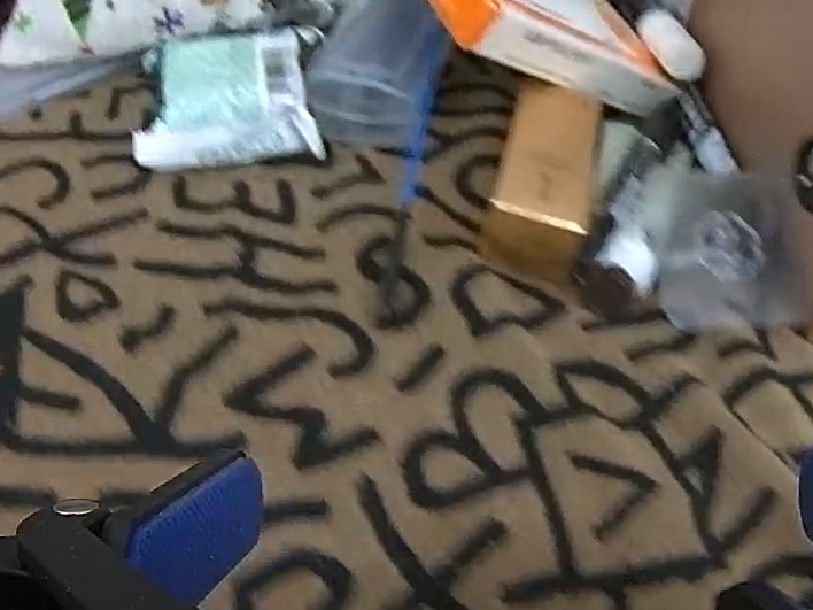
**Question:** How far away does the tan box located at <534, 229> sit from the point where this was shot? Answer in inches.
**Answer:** 10.5 in

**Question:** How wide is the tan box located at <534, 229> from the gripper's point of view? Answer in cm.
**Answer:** 3.2 cm

